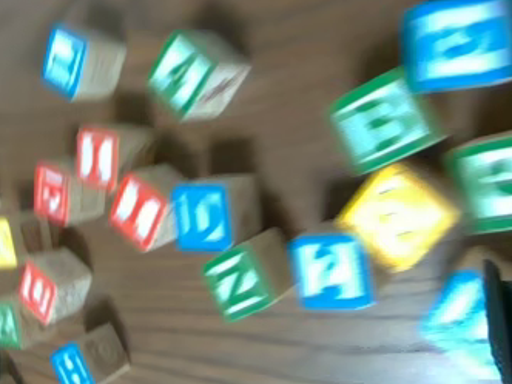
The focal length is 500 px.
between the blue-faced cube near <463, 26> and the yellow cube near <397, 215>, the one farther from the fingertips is the blue-faced cube.
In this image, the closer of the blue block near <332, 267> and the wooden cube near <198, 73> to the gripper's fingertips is the blue block.
